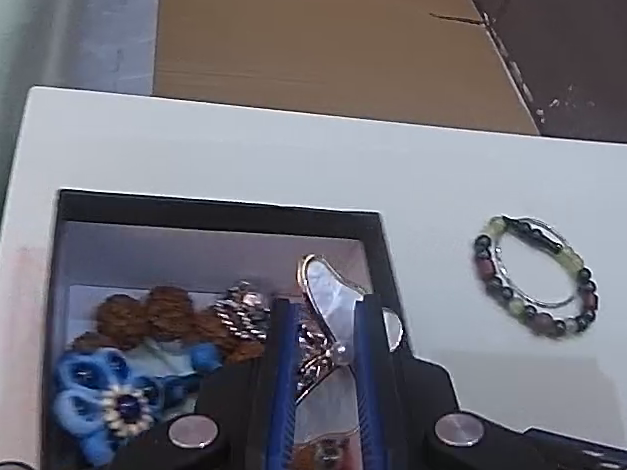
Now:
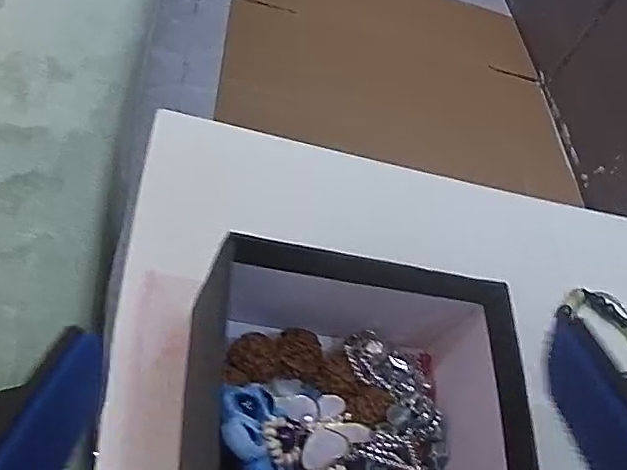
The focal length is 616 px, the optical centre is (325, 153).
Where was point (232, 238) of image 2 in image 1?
[62, 195]
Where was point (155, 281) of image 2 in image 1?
[28, 256]
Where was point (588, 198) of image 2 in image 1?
[545, 131]
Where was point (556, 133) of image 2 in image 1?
[506, 72]
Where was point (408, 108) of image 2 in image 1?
[350, 66]
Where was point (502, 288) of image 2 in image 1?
[375, 218]
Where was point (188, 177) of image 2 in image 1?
[60, 149]
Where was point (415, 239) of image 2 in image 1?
[306, 183]
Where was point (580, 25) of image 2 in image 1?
out of view
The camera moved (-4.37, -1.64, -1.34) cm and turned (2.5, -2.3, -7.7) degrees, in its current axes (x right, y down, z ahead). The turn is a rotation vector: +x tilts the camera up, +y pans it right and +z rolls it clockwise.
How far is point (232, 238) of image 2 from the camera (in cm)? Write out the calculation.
Match in image 1: (62, 195)
Lens distortion: too large to triangulate
Depth ≈ 18.6 cm
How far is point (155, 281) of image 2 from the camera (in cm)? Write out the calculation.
Match in image 1: (28, 256)
Lens distortion: too large to triangulate
Depth ≈ 23.2 cm
